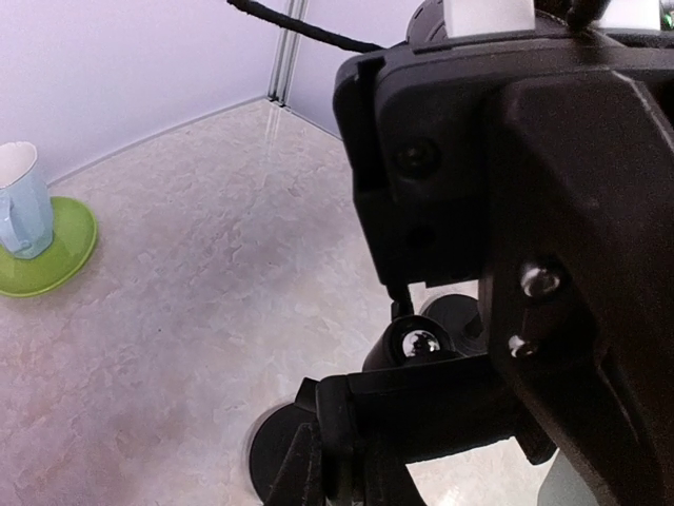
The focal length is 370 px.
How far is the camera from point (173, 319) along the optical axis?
0.33 m

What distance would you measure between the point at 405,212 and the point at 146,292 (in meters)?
0.34

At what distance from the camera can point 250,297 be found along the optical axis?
37.0 cm

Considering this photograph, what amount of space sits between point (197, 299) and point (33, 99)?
0.34m

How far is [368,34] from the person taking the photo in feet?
1.87

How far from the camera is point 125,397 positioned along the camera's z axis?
266 mm

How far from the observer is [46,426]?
222 mm

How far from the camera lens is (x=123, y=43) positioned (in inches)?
15.52

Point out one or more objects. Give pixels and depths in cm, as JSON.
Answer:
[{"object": "phone", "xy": [463, 405], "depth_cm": 8.9}, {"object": "green saucer", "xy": [51, 251], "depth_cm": 32.9}]

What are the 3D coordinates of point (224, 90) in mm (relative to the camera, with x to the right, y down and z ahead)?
(-208, -300, 619)

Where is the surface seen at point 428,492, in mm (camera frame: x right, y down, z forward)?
(78, 208, 272)

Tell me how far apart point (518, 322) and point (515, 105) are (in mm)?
36

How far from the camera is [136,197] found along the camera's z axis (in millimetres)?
424

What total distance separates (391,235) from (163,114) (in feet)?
1.95

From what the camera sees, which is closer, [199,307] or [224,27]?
[199,307]

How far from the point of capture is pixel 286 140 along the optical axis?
58.9 cm

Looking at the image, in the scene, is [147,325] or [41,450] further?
[147,325]
